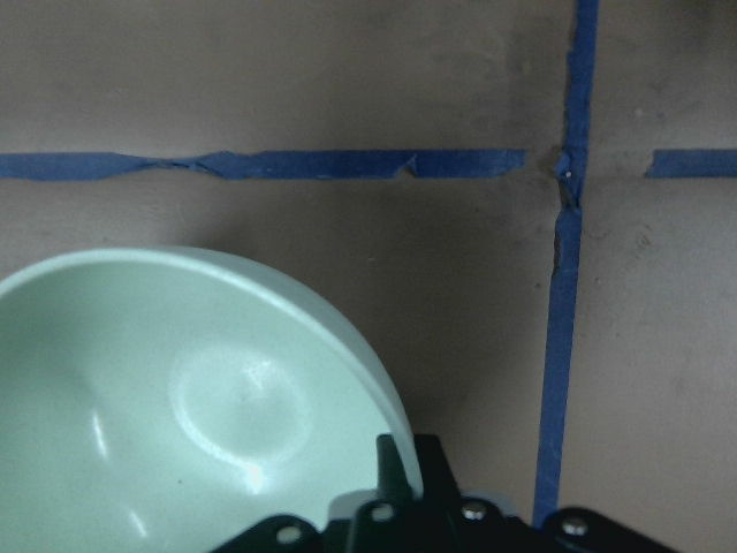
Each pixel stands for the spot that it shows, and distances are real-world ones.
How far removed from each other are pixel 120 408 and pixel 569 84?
7.56 inches

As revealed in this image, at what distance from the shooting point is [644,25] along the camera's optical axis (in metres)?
0.181

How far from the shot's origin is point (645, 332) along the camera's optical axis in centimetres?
20.6

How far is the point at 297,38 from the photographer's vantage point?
0.595 ft

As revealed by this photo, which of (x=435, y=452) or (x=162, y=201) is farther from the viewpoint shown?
(x=162, y=201)

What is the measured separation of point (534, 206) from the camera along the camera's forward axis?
7.67 inches

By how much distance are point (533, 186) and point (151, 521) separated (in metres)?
0.178

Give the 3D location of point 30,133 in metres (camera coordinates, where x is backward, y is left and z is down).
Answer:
(-0.188, 0.122, -0.050)

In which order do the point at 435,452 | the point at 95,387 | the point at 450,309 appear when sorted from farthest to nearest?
the point at 450,309 → the point at 95,387 → the point at 435,452

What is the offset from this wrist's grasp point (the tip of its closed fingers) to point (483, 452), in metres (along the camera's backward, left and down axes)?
(-0.058, -0.033, 0.013)

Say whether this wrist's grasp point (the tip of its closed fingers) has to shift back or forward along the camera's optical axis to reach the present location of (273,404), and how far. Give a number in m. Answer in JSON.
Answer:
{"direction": "forward", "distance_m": 0.033}

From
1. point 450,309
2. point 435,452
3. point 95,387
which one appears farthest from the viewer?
point 450,309

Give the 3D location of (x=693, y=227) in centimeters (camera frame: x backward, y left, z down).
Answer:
(-19.7, -11.8, -1.7)

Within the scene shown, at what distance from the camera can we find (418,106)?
0.187 meters

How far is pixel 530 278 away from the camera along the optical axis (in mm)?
201

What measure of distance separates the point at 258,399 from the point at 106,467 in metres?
0.054

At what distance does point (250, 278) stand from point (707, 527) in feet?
0.724

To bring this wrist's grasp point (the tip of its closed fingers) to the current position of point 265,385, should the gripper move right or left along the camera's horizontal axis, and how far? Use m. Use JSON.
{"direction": "left", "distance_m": 0.050}

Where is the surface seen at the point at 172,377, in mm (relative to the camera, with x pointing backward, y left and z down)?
(-189, 72, 37)

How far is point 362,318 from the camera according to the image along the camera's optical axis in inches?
8.02

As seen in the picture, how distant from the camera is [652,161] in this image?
0.191 metres

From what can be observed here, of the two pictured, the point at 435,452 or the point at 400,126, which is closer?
the point at 435,452

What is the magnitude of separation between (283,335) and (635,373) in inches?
5.45

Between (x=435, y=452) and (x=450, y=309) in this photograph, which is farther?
(x=450, y=309)

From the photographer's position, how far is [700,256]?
0.199 m

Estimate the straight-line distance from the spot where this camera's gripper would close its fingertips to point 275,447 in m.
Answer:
0.060

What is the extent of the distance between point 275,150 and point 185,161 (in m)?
0.033
